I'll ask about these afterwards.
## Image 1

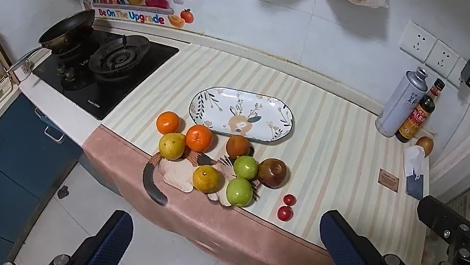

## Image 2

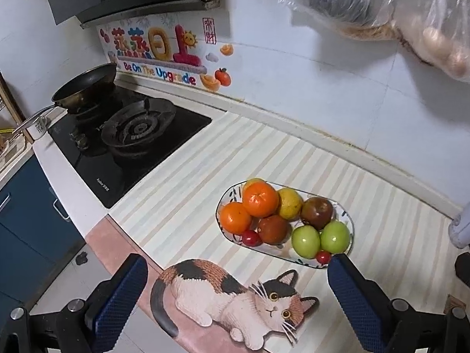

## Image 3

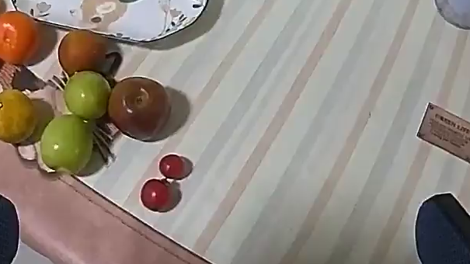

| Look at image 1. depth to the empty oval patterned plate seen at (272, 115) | 62.2 centimetres |
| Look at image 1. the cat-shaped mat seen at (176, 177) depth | 52.8 centimetres |
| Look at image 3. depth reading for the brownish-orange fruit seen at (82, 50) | 52.3 centimetres |
